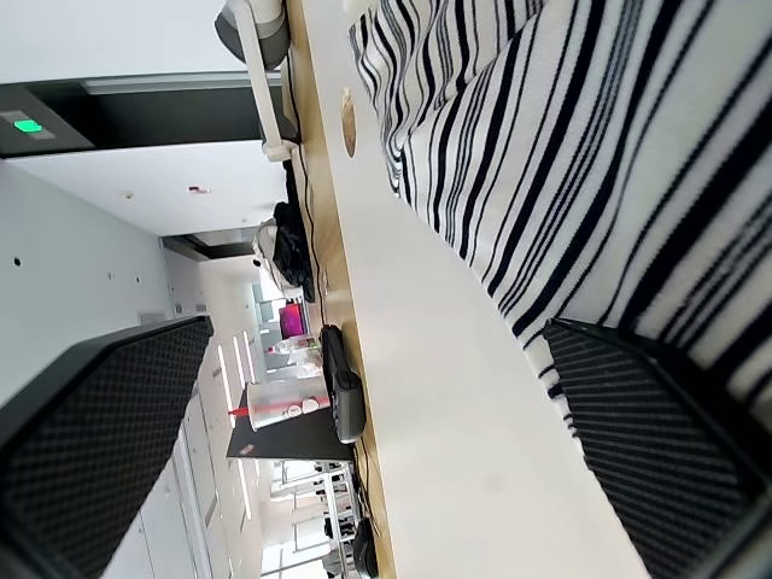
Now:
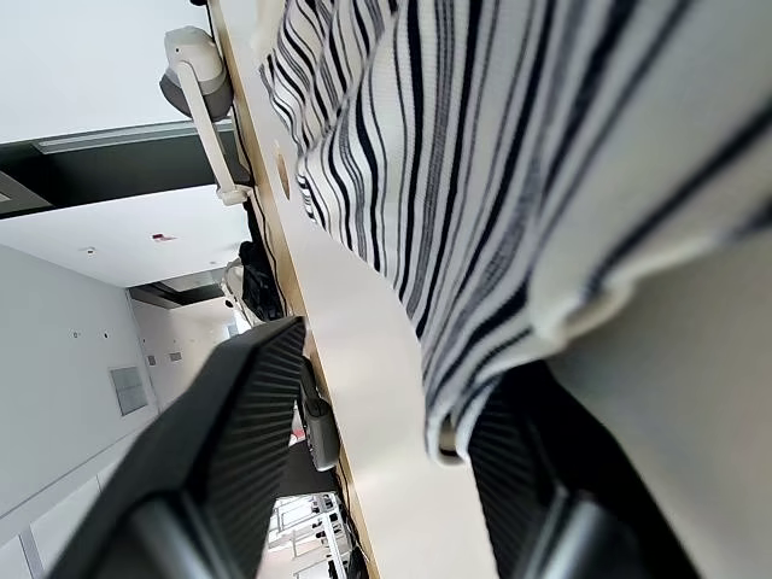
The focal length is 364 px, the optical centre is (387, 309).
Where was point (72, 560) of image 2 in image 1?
on the gripper
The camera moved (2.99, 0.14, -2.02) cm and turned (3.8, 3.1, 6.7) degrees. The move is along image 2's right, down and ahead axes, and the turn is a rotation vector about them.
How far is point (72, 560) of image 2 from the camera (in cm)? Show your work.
Match in image 1: it moves with the camera, so can't triangulate
Estimated depth ≈ 4.8 cm
